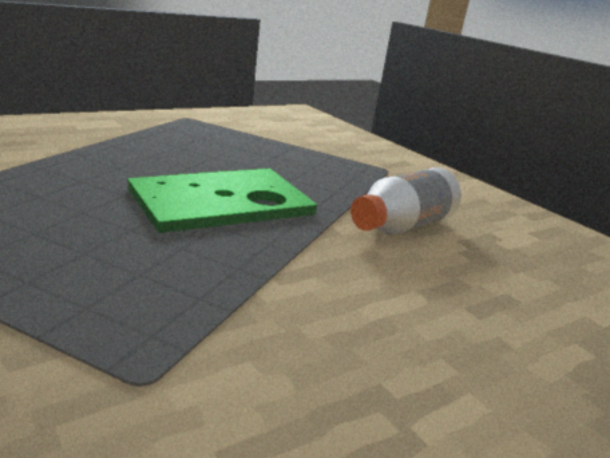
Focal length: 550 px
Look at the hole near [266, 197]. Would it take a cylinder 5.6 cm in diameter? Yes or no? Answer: no
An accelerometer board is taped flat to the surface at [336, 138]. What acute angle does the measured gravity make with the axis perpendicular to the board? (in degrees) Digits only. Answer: 0
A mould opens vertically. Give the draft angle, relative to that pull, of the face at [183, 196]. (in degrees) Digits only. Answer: 90
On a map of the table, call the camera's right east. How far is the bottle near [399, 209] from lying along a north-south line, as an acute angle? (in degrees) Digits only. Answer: 44
